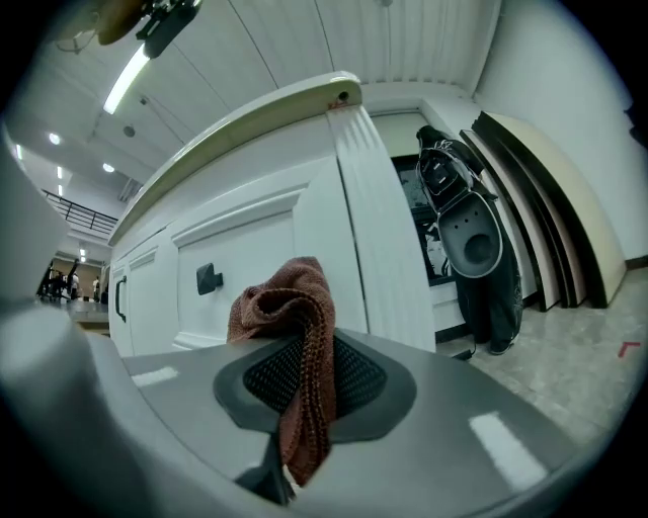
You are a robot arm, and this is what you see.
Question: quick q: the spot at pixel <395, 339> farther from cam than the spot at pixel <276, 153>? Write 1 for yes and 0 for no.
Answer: 0

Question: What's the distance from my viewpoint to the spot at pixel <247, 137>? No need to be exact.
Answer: around 18cm

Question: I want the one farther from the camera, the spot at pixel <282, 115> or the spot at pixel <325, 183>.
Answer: the spot at pixel <282, 115>

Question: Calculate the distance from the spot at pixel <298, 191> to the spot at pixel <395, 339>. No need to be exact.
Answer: around 15cm

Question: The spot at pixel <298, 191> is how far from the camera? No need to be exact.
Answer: around 14cm

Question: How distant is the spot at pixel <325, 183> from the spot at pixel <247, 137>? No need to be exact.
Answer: around 16cm

